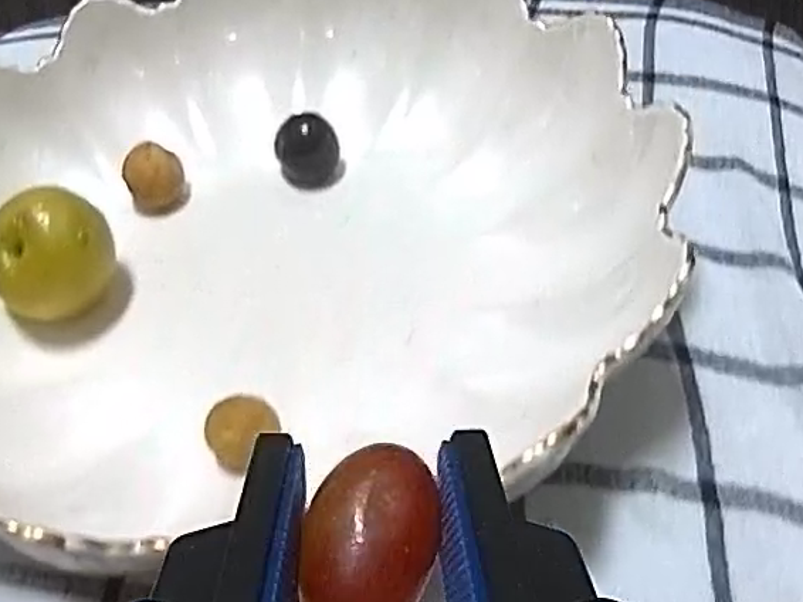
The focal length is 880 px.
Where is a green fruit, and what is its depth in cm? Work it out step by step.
Pixel: (53, 259)
Opposite edges: (50, 186), (50, 321)
Size in the image = 321 - 186 = 135 px
True size ≈ 4.7 cm
Depth = focal length × true size / size in the image = 880 × 4.7 / 135 = 30.6 cm
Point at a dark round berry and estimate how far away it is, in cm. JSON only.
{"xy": [304, 144], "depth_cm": 34.6}
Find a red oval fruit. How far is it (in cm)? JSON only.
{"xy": [375, 516], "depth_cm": 10.8}
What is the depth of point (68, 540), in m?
0.18
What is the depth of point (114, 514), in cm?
24.4
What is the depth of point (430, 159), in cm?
35.4
